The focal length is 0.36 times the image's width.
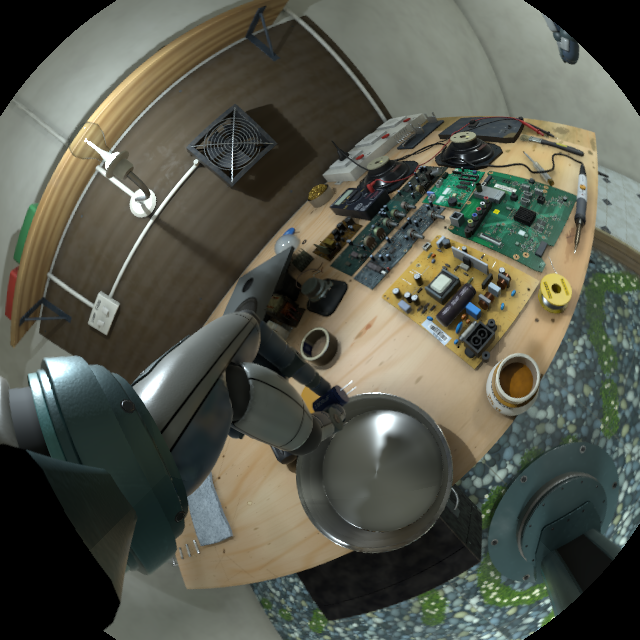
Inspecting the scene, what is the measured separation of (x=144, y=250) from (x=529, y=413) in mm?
1347

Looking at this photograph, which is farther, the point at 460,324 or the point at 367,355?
the point at 367,355

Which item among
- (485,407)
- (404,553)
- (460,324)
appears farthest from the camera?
(404,553)

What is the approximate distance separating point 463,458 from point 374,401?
0.10m

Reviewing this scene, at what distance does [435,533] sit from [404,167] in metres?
0.78

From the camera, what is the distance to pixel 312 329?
315mm

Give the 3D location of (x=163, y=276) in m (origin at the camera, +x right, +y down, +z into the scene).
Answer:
(-0.453, -0.126, 0.546)

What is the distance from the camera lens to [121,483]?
22mm

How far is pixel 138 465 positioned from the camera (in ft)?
0.09

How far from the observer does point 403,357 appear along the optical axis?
0.23m

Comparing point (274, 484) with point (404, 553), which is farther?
point (404, 553)

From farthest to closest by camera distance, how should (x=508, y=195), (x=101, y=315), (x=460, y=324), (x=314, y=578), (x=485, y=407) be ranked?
1. (x=101, y=315)
2. (x=314, y=578)
3. (x=508, y=195)
4. (x=460, y=324)
5. (x=485, y=407)

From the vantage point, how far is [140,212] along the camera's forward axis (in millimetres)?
419

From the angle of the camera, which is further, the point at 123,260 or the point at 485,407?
the point at 123,260

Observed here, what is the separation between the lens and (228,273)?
0.64m

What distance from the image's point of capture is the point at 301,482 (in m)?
0.19

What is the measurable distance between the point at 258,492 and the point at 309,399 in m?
0.17

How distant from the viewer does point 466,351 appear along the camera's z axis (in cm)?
18.6

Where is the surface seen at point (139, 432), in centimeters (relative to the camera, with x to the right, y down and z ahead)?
(-4.0, 2.5, 3.5)

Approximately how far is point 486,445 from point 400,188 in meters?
0.45

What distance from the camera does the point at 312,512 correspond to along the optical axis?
0.17 meters

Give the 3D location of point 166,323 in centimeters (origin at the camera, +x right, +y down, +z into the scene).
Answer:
(-48.6, 1.1, 61.2)

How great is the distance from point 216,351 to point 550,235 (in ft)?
1.14
